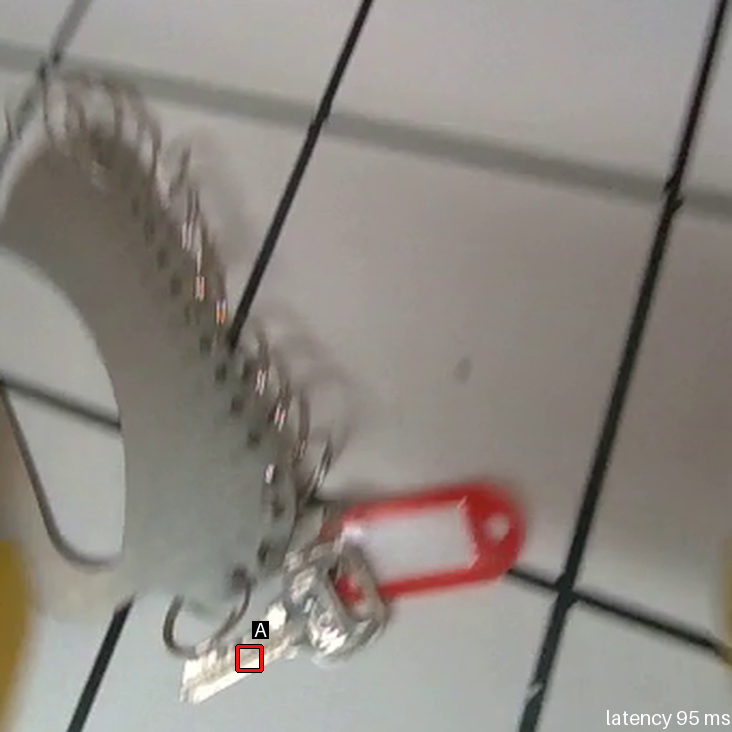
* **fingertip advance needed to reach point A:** 2.7 inches.
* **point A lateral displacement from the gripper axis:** 1.1 inches to the left.
